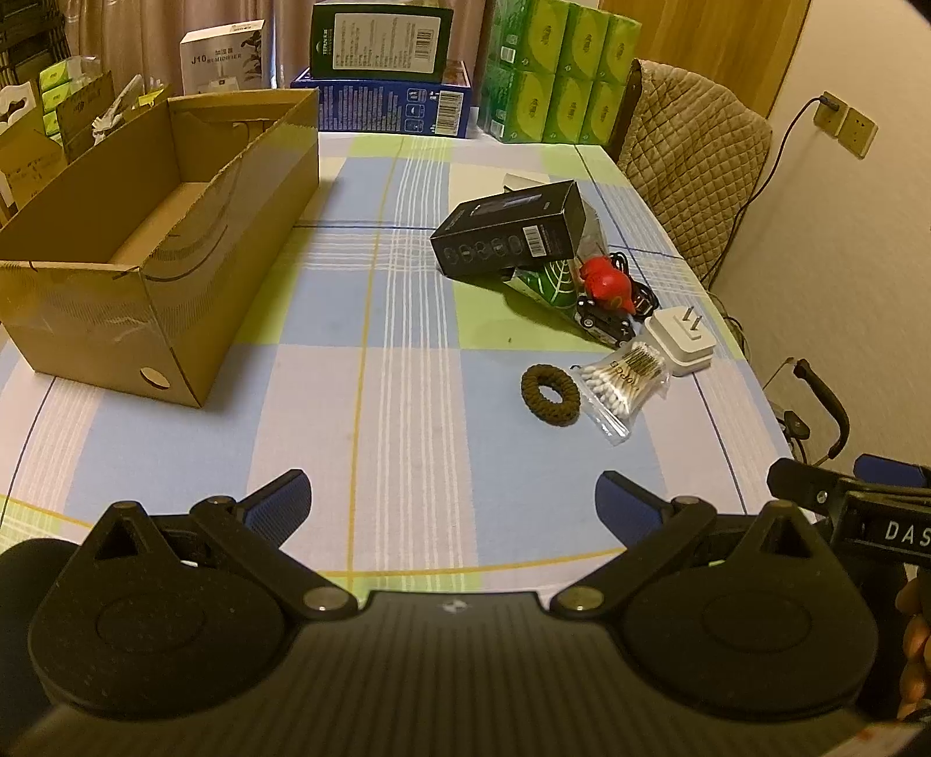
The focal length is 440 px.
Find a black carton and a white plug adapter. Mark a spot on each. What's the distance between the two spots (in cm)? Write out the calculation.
Black carton: pixel (512, 235), depth ≈ 34.7 cm
White plug adapter: pixel (684, 344), depth ≈ 35.0 cm
Gap across the image ≈ 18.0 cm
Depth gap = 35.0 − 34.7 = 0.3 cm
Distance = √(gap across the image² + depth gap²) = √(18.0² + 0.3²) = 18.0 cm
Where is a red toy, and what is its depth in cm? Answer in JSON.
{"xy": [605, 286], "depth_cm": 37.1}
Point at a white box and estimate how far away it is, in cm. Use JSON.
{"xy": [221, 56], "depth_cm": 46.0}
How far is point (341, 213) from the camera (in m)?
0.452
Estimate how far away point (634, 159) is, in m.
0.762
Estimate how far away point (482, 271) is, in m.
0.383
